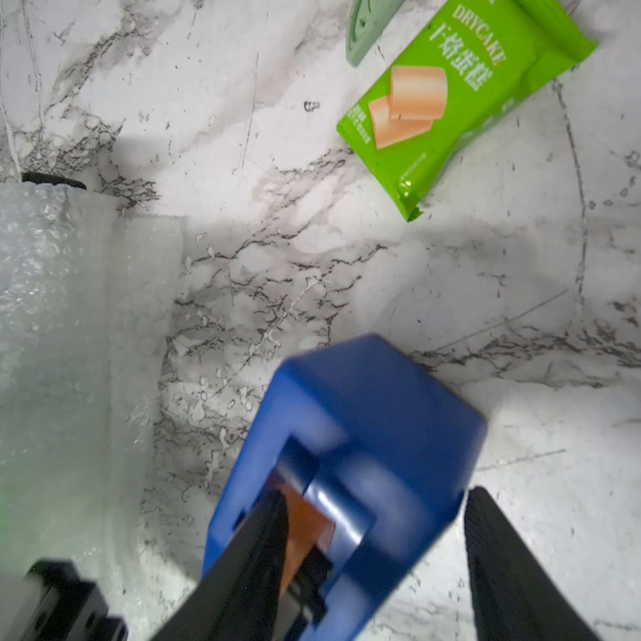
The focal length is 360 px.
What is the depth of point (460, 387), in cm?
14.6
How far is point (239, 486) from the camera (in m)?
0.113
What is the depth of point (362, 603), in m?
0.095
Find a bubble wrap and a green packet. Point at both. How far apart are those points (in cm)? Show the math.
Bubble wrap: pixel (37, 333), depth ≈ 20.9 cm
Green packet: pixel (453, 94), depth ≈ 12.8 cm
Difference in the image plane ≈ 23.9 cm
Depth difference = 20.9 − 12.8 = 8.1 cm
Distance = √(difference in the image plane² + depth difference²) = √(23.9² + 8.1²) = 25.2 cm
